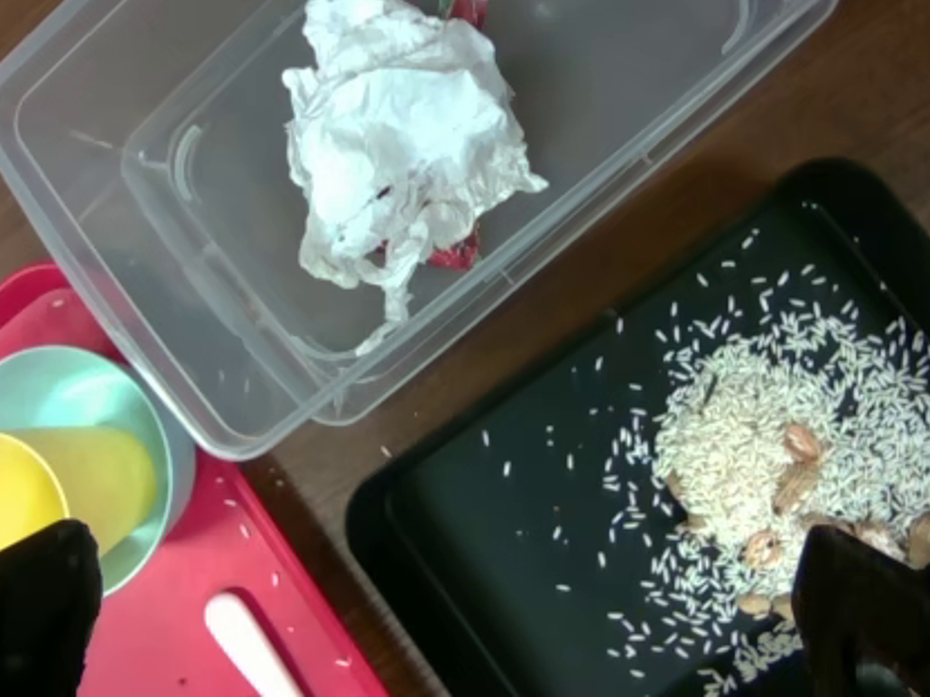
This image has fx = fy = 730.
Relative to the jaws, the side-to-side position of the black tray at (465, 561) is 0.8 cm right.
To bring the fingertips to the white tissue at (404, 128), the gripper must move 1.9 cm left, 0.5 cm up and 24.0 cm forward.
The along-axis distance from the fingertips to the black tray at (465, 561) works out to 19.2 cm.
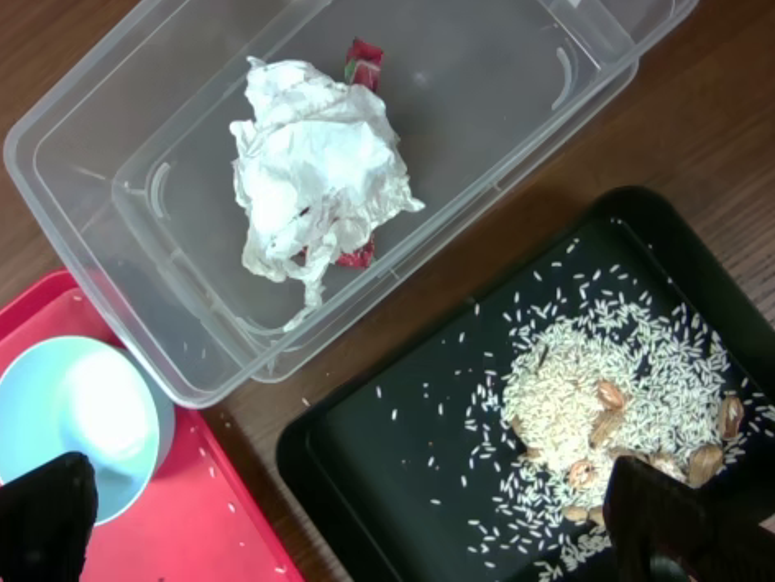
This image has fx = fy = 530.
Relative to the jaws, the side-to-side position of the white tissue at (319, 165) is 2.0 cm left.
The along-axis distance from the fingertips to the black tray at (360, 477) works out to 19.4 cm.
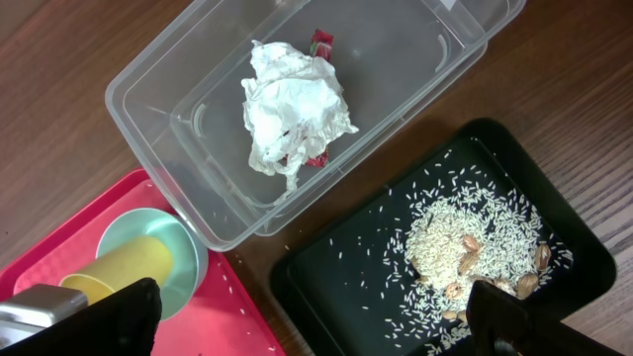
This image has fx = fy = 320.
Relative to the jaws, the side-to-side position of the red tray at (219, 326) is 10.9 cm left.
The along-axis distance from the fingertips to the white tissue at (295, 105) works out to 24.1 cm.
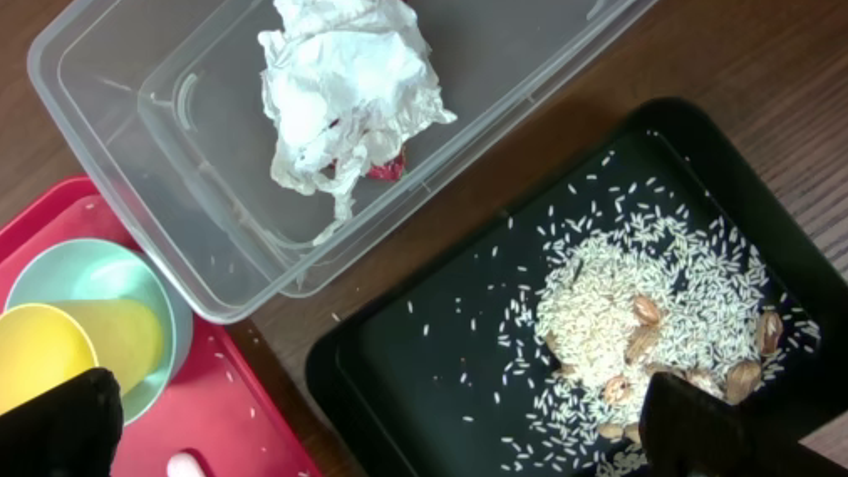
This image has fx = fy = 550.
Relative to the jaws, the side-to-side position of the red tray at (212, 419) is 11.5 cm left.
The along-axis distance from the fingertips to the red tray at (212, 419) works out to 19.8 cm.
